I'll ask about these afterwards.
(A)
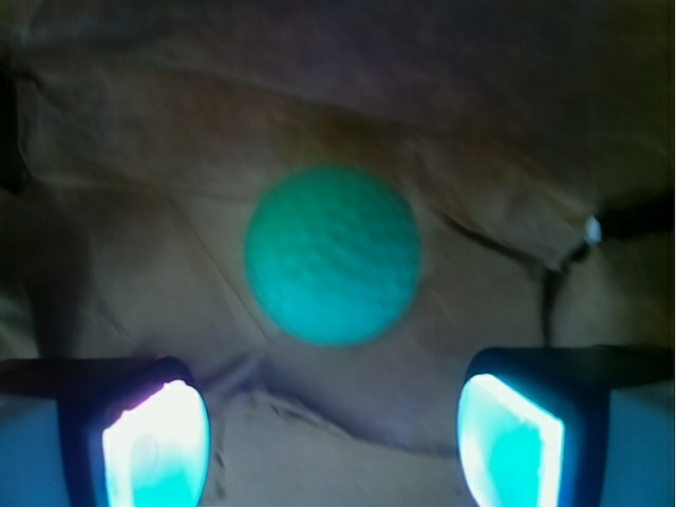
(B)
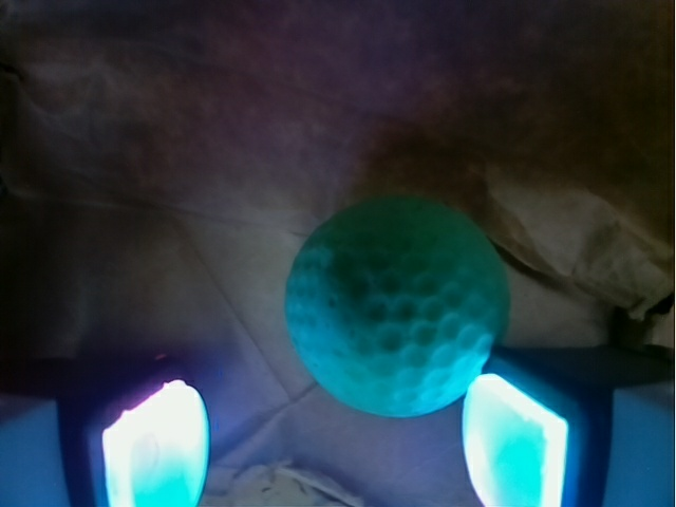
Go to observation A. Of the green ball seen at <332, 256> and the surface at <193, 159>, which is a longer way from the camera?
It's the surface at <193, 159>.
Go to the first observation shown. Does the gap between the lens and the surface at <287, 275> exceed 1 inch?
Yes.
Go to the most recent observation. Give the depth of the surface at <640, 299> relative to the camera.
About 2.5 inches from the camera.
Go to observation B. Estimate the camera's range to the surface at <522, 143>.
Estimated at 2.4 inches.
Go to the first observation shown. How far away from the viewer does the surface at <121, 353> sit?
It's about 3.5 inches away.
